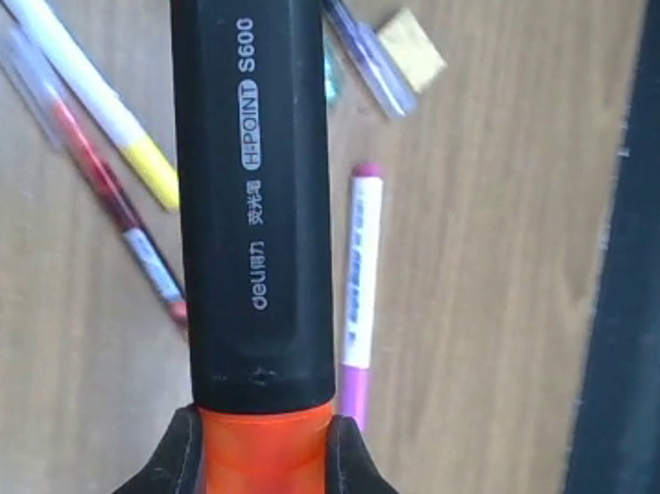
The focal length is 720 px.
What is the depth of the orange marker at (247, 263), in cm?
12.5
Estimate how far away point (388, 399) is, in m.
0.357
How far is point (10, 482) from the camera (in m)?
0.283
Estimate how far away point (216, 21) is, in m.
0.115
